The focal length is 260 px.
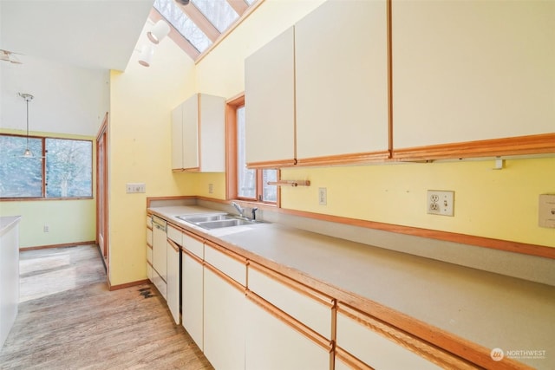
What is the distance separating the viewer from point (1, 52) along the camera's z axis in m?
2.45

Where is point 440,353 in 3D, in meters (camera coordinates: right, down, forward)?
(0.40, 0.41, 0.62)

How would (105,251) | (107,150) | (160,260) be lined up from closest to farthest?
(160,260)
(107,150)
(105,251)

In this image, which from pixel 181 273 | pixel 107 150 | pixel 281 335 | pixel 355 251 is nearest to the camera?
pixel 281 335

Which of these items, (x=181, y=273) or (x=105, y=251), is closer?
(x=181, y=273)

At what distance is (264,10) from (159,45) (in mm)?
1653

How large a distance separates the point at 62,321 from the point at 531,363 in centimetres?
315

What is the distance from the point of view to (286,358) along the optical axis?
1057 mm

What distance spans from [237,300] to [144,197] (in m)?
2.25

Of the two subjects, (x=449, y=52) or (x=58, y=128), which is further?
(x=58, y=128)

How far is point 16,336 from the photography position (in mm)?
2090

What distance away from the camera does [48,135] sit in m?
4.60

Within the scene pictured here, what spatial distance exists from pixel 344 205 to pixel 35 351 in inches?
98.6

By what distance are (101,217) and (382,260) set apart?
4649mm

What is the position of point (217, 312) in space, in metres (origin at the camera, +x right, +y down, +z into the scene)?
(-0.37, 0.77, 1.56)

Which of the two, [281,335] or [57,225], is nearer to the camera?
[281,335]

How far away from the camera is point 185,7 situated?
2.72 metres

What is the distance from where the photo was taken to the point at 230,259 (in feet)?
4.73

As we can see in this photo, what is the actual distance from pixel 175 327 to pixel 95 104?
3533 mm

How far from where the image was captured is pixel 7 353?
188cm

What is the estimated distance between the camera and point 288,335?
1.04 meters

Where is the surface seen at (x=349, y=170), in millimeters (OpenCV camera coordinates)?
(424, -87, 1520)

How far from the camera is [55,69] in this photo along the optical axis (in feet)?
10.7
